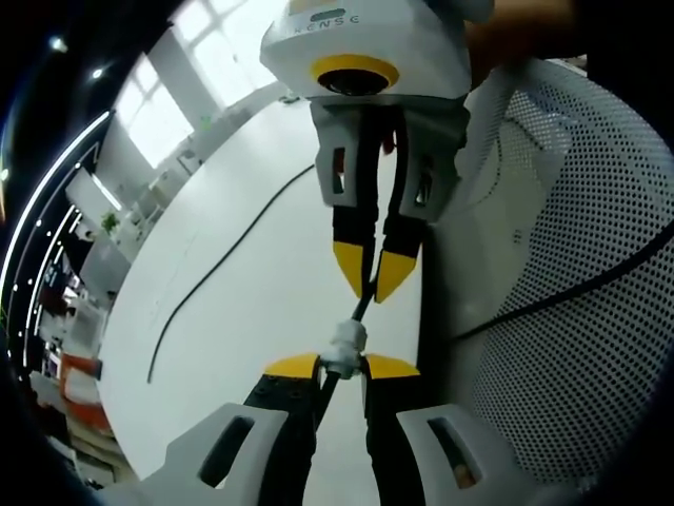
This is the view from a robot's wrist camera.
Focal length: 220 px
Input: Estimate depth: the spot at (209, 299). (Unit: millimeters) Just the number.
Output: 351
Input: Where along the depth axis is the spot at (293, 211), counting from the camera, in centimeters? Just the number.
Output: 40.7
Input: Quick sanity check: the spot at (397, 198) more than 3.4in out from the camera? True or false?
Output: True.
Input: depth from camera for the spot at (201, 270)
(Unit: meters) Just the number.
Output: 0.413
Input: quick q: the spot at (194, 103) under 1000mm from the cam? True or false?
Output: False.
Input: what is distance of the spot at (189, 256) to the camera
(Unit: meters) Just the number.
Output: 0.473
